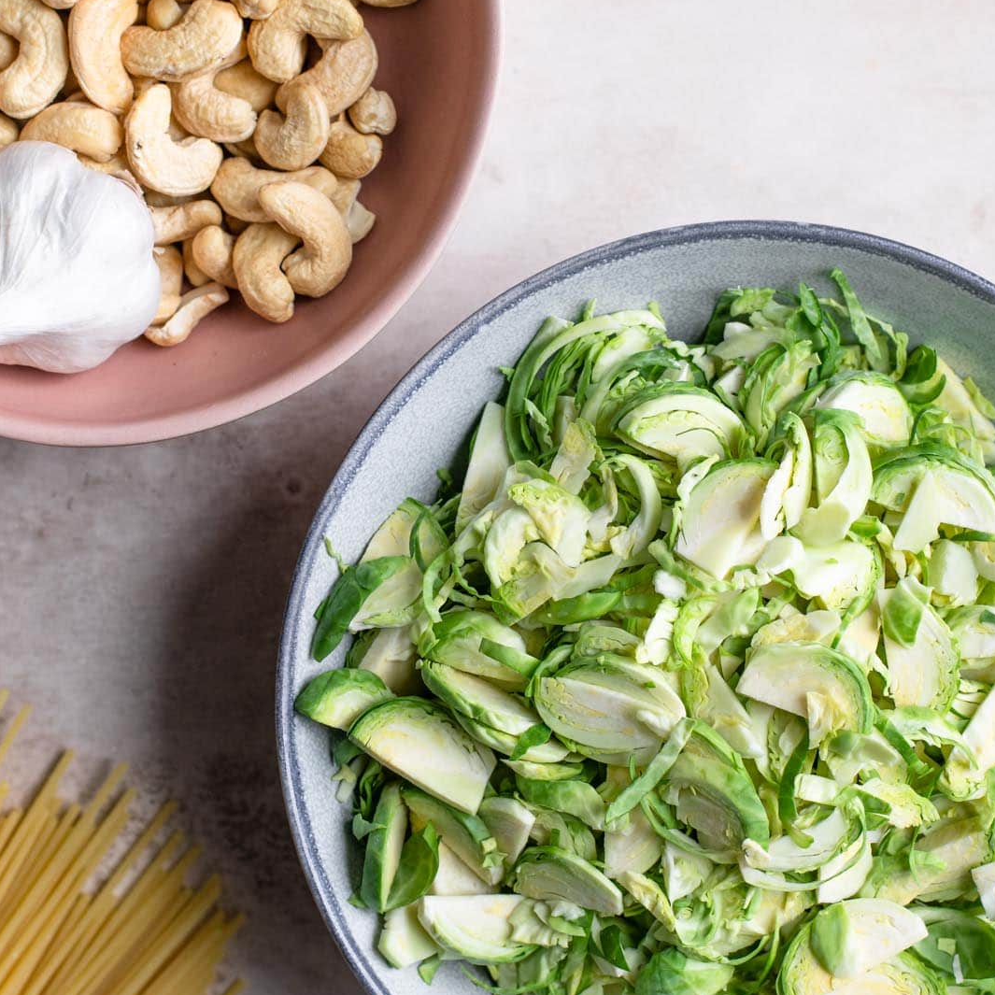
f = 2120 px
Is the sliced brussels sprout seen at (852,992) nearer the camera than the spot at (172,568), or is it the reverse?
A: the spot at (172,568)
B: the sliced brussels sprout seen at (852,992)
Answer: B
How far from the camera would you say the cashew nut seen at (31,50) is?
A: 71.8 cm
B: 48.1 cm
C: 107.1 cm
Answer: B
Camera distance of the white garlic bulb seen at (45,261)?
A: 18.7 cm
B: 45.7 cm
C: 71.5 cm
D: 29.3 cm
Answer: B
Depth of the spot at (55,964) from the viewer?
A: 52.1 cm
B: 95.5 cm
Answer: A
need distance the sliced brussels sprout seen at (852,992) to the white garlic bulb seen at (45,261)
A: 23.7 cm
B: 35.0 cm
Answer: A
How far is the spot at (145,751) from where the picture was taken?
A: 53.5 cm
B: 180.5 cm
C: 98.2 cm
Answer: A
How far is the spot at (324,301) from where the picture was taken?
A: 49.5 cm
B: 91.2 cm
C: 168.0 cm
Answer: A
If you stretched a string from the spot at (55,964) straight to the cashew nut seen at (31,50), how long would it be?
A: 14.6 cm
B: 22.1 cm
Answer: B
